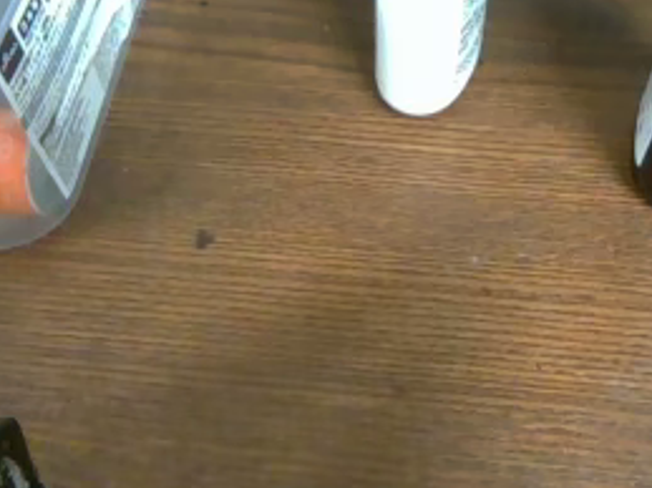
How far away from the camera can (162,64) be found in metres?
0.262

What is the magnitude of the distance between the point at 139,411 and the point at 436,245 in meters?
0.086

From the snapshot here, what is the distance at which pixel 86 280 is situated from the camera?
8.94 inches

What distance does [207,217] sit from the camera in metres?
0.234

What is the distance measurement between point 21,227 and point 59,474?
6.4 cm

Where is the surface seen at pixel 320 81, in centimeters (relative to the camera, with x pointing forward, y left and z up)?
(25.4, 0.1, 5.1)

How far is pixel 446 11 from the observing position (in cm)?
20.5

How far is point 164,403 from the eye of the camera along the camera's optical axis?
0.209m

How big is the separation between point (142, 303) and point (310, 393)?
0.051 meters

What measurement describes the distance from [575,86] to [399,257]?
8.2 centimetres

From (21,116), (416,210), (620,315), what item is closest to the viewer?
(21,116)

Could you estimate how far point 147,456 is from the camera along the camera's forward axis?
0.666 feet

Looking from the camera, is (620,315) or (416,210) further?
(416,210)

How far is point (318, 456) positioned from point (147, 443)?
0.134 ft

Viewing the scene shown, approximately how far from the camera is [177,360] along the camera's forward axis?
0.701 ft

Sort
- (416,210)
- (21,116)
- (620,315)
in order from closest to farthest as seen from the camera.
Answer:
1. (21,116)
2. (620,315)
3. (416,210)

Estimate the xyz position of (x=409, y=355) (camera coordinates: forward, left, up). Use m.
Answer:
(0.209, -0.022, -0.028)

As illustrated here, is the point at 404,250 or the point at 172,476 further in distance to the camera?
the point at 404,250

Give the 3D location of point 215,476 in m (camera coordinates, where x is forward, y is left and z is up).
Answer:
(0.199, 0.025, -0.053)

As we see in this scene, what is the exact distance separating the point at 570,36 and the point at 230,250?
130 mm

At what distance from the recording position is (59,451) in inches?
8.10

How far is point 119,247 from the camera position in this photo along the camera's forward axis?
0.231 m

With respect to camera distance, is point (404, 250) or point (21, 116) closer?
point (21, 116)
